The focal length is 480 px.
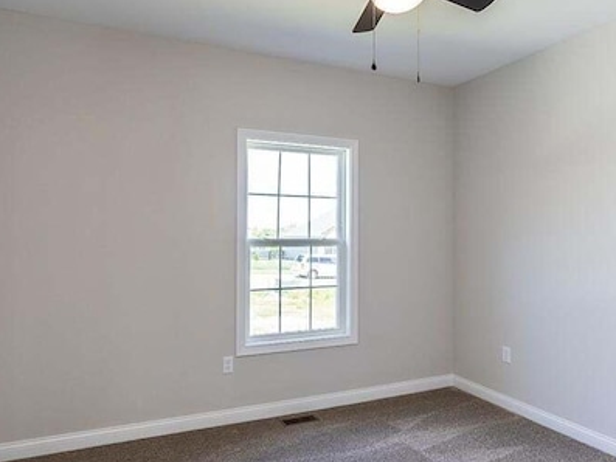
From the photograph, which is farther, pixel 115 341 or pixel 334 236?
pixel 334 236

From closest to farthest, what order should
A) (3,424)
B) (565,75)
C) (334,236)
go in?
(3,424), (565,75), (334,236)

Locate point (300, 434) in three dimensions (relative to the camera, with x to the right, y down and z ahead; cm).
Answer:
(-5, 138, 319)

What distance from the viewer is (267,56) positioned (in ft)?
11.7

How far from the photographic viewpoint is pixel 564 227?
10.8 feet

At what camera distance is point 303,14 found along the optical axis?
293 cm

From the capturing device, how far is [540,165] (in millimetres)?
3454

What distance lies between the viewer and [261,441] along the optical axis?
3.08 meters

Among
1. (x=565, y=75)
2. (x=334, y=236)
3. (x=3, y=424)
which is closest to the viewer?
(x=3, y=424)

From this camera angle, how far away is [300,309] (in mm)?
3741

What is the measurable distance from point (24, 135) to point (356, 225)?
235 centimetres

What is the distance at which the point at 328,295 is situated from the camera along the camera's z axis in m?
3.86

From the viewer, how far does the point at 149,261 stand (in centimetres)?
316

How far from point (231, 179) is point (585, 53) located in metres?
2.47

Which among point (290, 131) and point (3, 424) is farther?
point (290, 131)

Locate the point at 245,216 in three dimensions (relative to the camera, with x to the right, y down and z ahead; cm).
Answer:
(-45, -10, 346)

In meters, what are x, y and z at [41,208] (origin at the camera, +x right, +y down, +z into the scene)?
(-1.61, -0.13, 2.90)

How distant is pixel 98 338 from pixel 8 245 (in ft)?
2.50

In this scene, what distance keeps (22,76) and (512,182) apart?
340cm

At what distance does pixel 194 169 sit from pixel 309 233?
102cm

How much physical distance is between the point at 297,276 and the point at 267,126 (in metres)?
1.16

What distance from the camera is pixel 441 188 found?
13.9 ft

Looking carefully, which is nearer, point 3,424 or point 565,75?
point 3,424
